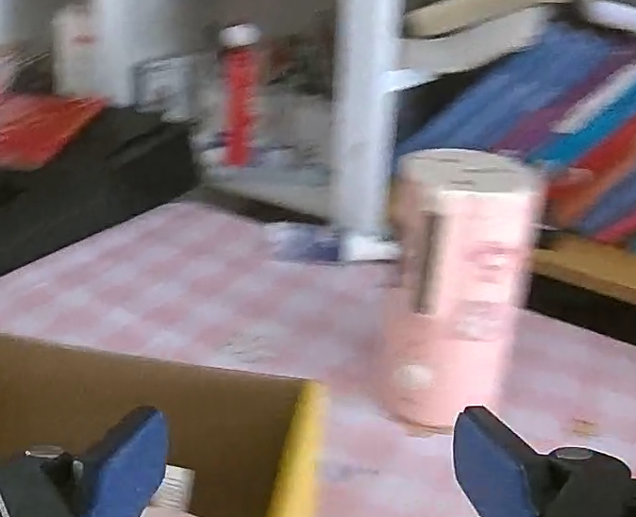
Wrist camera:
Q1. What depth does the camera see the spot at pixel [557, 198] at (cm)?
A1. 62.0

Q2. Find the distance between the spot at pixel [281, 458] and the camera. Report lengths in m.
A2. 0.299

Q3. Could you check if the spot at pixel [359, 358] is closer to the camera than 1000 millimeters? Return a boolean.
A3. true

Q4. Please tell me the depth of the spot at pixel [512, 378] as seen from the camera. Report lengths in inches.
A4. 19.5

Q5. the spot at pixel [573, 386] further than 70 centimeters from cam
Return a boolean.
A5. false

